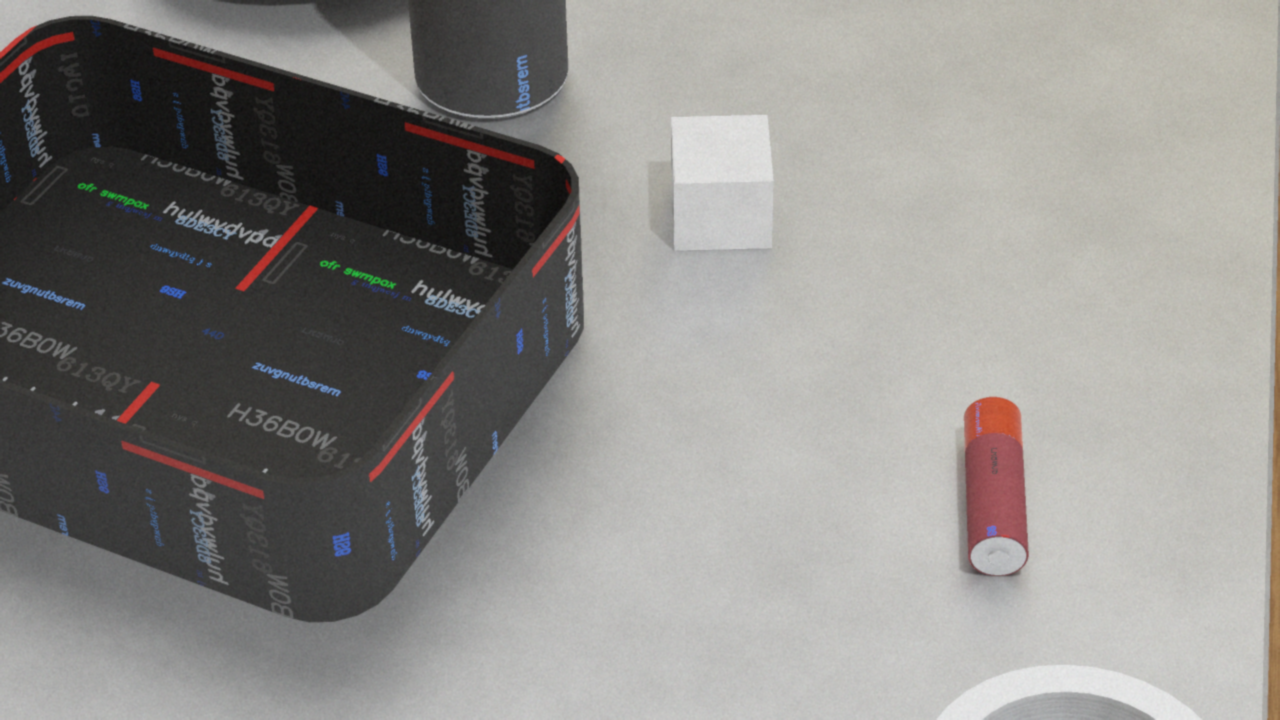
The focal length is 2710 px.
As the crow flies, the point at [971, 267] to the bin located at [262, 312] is 11.0 inches.
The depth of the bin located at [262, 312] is 41.4 inches.
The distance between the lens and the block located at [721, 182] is 41.6 inches.
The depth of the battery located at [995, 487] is 37.4 inches.
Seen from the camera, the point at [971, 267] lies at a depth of 42.1 inches.
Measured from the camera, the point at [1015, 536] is 36.8 inches away.
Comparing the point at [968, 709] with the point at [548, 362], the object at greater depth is the point at [548, 362].
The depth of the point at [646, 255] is 42.4 inches.
